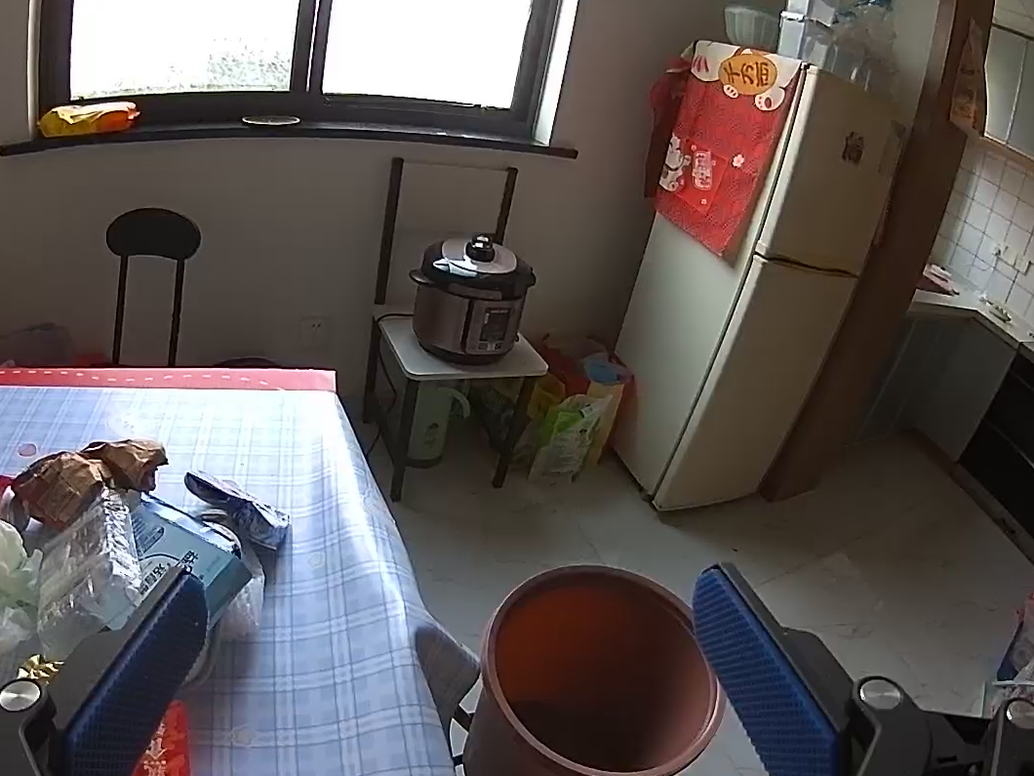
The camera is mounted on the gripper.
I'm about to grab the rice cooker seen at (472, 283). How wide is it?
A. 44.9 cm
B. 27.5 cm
B.
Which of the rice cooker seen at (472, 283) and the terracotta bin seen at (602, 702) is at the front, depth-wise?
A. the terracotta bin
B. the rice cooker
A.
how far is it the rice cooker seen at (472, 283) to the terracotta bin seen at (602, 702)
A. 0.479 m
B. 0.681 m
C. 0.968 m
C.
